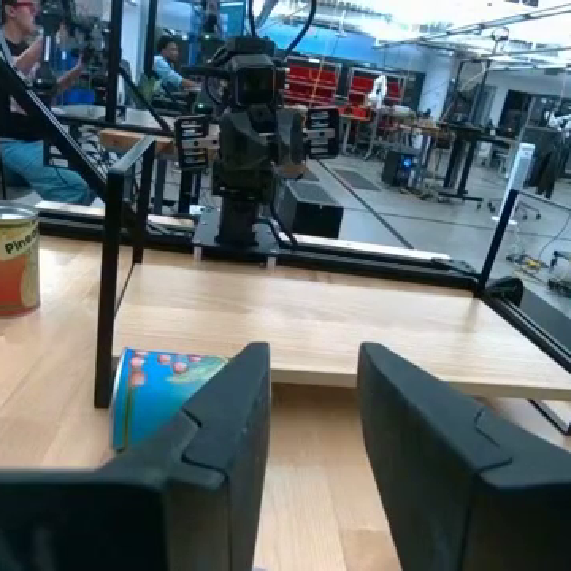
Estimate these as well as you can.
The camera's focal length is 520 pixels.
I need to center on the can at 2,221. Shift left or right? left
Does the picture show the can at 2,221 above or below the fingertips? above
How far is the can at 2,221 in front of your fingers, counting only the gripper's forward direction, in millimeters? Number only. 354
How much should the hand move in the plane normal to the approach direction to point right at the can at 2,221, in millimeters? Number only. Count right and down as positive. (-253, 50)
